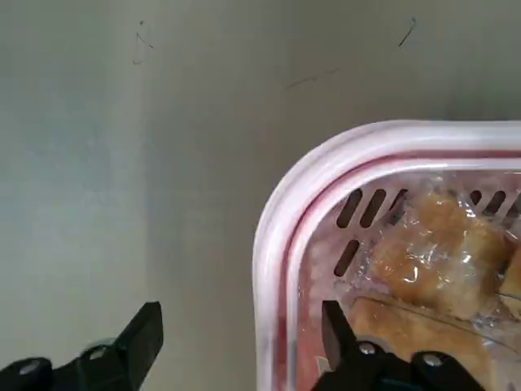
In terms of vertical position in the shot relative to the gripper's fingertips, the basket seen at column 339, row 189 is further up.
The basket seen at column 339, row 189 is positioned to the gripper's right.
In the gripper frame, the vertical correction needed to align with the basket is 5.9 centimeters up.
